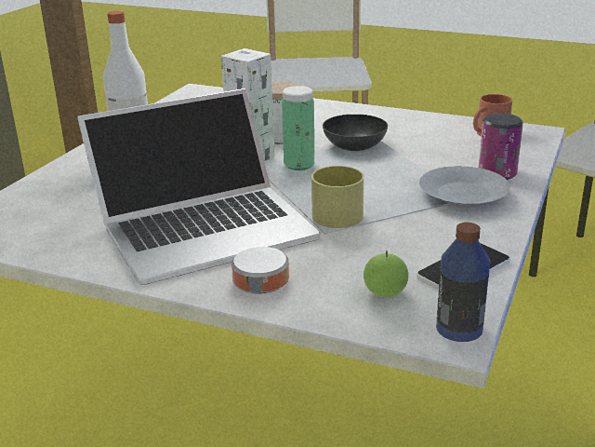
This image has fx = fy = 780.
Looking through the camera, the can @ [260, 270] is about 3.7 ft away.
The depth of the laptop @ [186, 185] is 4.5 ft.
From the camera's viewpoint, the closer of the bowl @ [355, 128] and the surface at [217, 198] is the surface at [217, 198].
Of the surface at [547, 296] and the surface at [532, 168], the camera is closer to the surface at [532, 168].
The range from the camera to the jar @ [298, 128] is 4.8 ft.
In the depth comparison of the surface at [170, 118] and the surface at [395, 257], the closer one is the surface at [395, 257].
